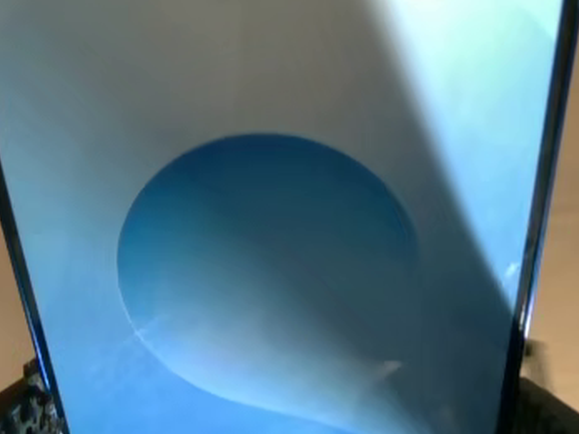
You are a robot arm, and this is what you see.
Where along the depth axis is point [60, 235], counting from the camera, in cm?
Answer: 7.7 centimetres.
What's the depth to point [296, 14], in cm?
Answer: 6.5 centimetres.
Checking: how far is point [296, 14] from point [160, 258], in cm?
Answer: 3.8 centimetres.
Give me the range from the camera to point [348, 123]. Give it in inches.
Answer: 2.7 inches.
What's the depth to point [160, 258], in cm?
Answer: 7.7 centimetres.
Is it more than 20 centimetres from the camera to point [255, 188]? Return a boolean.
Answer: False
